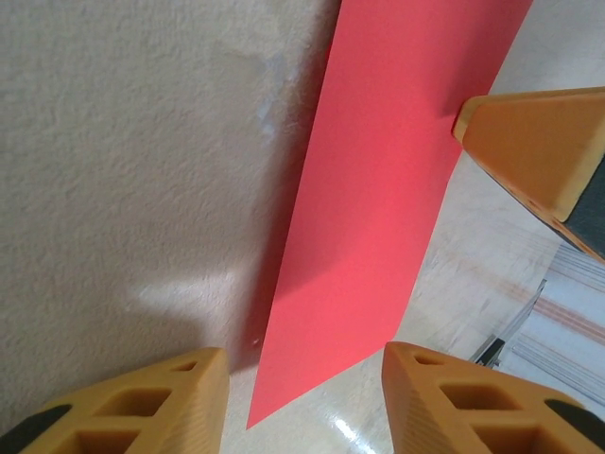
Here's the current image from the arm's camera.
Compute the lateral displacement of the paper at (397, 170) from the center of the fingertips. It comes to 0.032 meters to the right.
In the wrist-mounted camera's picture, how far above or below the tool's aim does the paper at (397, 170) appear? You need 0.034 meters up.
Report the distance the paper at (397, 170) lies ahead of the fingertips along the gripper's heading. About 0.050 meters along the axis.
